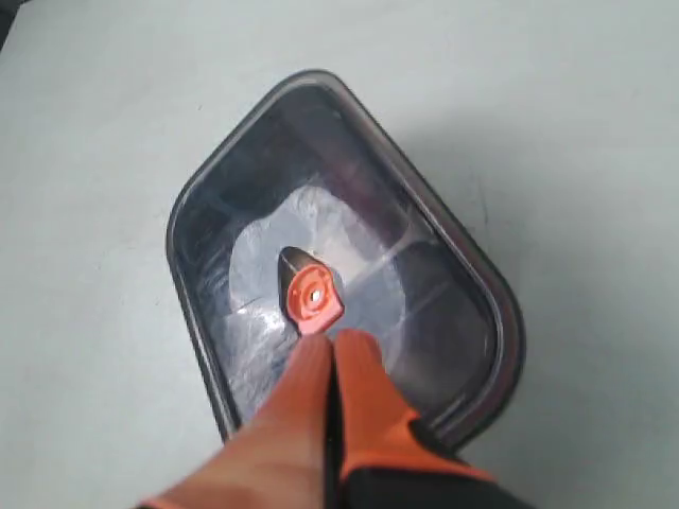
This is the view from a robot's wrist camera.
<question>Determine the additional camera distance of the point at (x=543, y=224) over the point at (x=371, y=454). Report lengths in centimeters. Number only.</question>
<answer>21.6</answer>
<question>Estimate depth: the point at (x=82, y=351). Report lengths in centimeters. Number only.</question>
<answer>46.6</answer>
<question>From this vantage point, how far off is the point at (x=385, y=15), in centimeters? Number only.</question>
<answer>39.9</answer>
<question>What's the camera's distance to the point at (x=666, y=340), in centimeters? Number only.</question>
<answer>24.1</answer>
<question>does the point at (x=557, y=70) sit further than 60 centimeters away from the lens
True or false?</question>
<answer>false</answer>
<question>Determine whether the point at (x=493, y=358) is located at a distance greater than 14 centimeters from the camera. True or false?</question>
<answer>true</answer>
